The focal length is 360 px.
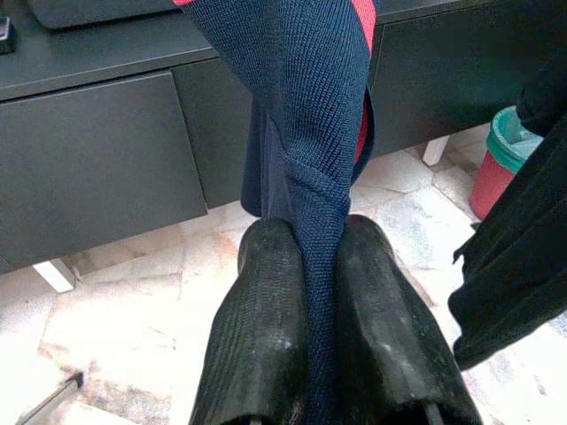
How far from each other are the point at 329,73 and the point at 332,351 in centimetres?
5.6

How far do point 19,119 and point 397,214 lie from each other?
0.87 metres

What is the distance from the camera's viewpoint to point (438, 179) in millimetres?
1104

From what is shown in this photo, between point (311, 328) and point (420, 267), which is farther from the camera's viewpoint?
point (420, 267)

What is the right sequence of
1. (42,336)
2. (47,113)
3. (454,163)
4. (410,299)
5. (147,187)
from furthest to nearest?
(454,163), (42,336), (147,187), (47,113), (410,299)

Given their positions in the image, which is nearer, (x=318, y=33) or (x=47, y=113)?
(x=318, y=33)

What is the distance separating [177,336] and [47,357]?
0.28 meters

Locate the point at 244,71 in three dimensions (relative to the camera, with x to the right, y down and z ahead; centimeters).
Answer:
(-1.1, -3.7, 9.3)

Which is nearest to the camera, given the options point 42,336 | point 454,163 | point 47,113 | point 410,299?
point 410,299

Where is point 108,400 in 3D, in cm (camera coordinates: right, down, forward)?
(-36.1, 38.1, 71.8)

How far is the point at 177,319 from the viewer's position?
2.714ft

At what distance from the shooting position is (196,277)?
2.941 feet

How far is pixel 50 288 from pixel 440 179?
3.670 ft

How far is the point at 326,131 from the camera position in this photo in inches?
3.00

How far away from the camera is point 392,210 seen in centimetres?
102.6

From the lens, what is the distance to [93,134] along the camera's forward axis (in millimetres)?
531

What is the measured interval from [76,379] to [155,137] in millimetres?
543

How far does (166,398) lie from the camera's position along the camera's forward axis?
2.356 feet

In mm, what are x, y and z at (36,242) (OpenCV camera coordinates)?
(-449, 54, 638)

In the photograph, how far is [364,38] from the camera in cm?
7.9

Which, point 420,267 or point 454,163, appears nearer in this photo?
point 420,267

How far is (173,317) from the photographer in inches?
32.70

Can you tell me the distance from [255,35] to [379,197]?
1.01 meters
